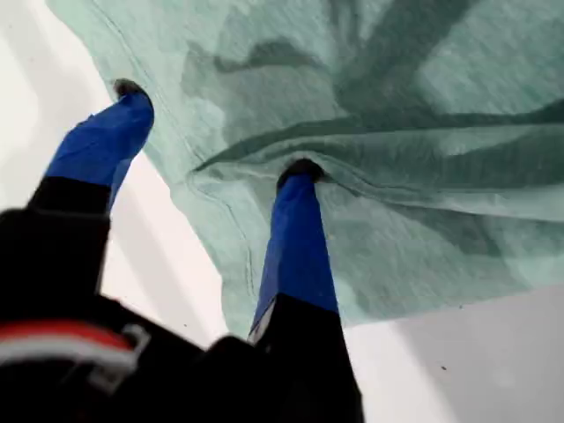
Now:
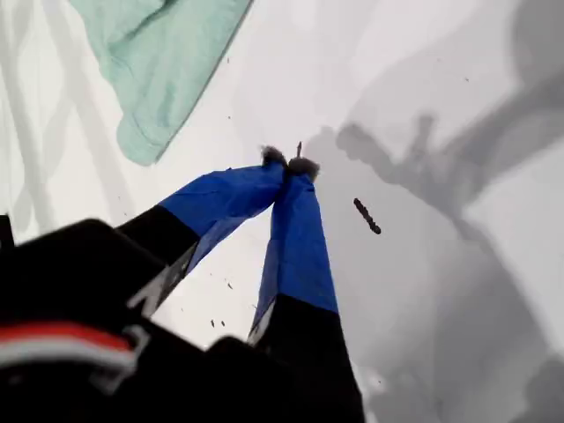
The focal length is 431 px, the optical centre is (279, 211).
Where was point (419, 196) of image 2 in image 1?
out of view
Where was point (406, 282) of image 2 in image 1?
out of view
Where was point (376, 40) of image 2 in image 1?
out of view
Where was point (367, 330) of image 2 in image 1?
out of view
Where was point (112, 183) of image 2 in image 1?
[194, 302]
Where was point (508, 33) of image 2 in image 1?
out of view
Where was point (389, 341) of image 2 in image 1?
out of view
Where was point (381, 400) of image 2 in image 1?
out of view
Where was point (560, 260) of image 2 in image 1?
out of view
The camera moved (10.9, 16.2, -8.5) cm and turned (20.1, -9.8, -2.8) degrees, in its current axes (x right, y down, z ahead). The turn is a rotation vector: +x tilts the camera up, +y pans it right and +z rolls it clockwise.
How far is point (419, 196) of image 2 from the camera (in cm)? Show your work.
Match in image 1: out of view, so can't triangulate
Depth by eye ~ 14.4 cm
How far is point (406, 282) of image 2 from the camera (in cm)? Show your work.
Match in image 1: out of view, so can't triangulate
Depth by eye ~ 15.2 cm
